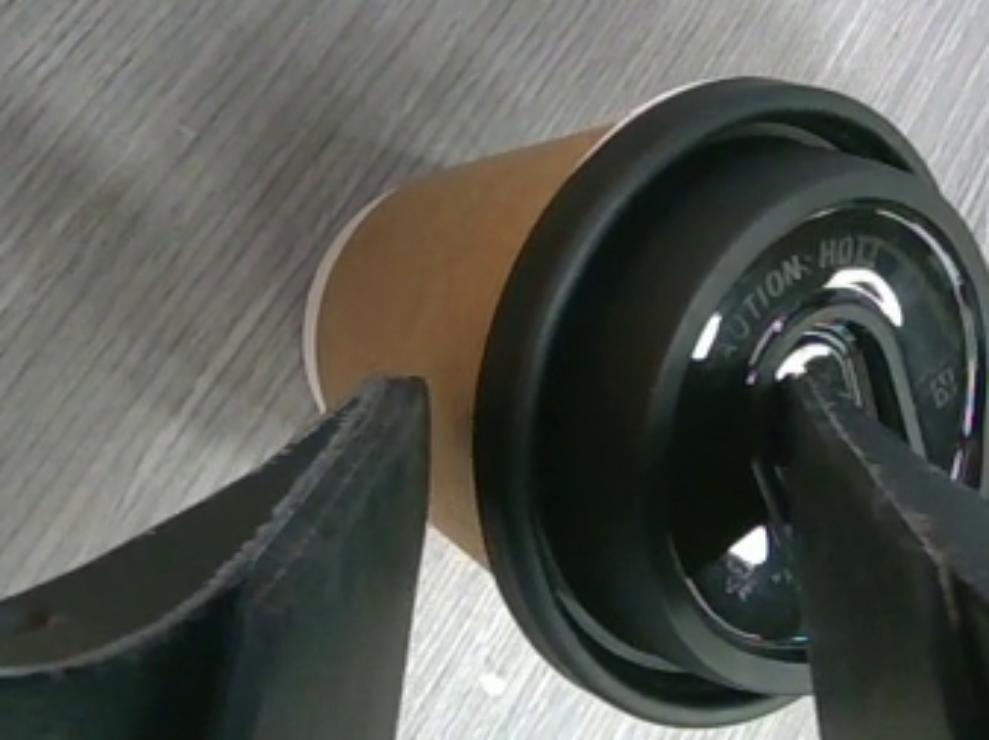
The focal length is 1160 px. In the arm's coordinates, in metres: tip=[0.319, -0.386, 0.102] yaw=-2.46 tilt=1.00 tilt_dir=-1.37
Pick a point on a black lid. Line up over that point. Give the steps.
Black lid: pixel (752, 239)
Where the gripper would land: (601, 402)
Gap right in the picture ≈ 0.007 m
Gap up in the picture ≈ 0.021 m
Picture right, in the arm's axes = (cos(yaw), sin(yaw)) = (cos(-2.46), sin(-2.46)) = (-0.777, -0.630)
Picture up, in the arm's axes = (-sin(yaw), cos(yaw)) = (0.630, -0.777)
Move = gap right · picture right + gap up · picture up = 0.007 · (-0.777, -0.630) + 0.021 · (0.630, -0.777) = (0.008, -0.021) m
New position = tip + move = (0.319, -0.386) + (0.008, -0.021) = (0.327, -0.407) m
Length of the move = √(0.008² + (-0.021)²) = 0.022 m
Lined up already (within 0.02 m)? 0.022 ≥ 0.02, so no
